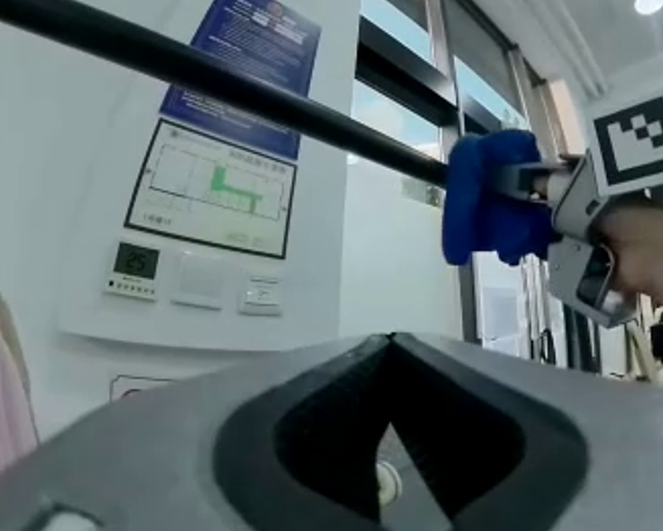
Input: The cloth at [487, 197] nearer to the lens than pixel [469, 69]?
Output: Yes.
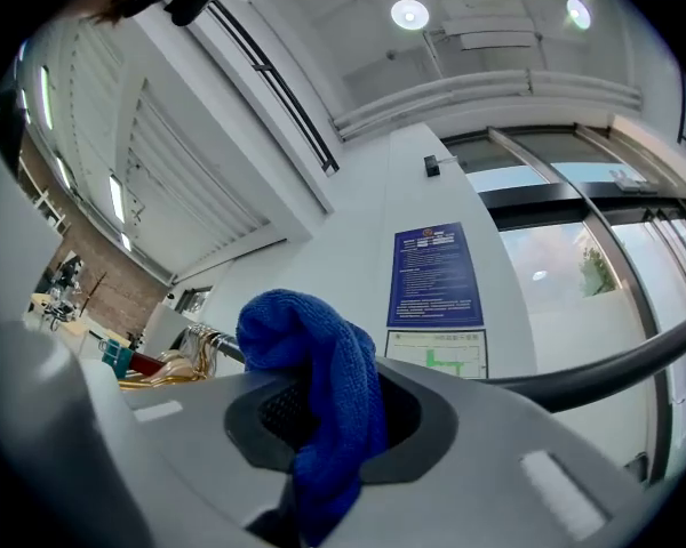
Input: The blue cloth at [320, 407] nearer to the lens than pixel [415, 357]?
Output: Yes.
